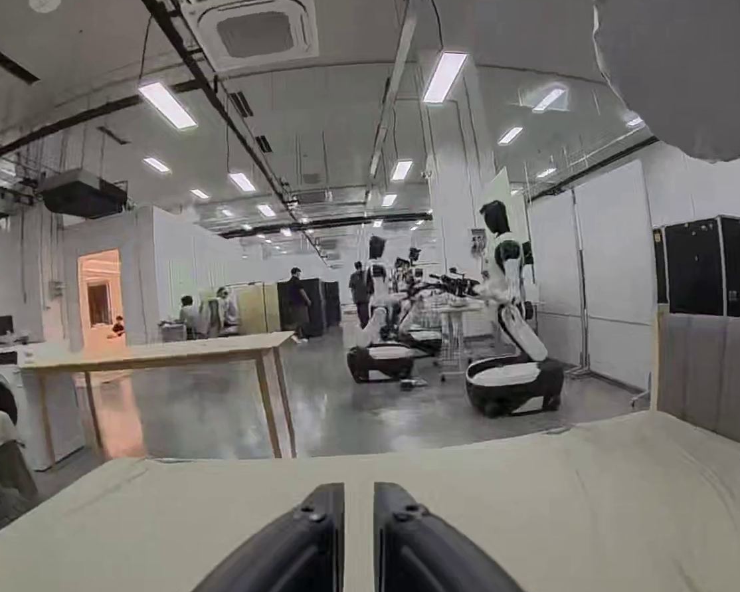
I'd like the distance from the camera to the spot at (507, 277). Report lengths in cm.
Close to 250.4 centimetres.
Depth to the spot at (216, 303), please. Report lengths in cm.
Close to 650.6 centimetres.
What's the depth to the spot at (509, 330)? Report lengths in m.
That's 2.642 metres.
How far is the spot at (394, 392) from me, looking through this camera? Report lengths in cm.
Maybe 352.4 centimetres.
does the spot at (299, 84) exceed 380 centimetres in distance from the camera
yes
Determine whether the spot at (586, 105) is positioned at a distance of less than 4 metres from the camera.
no
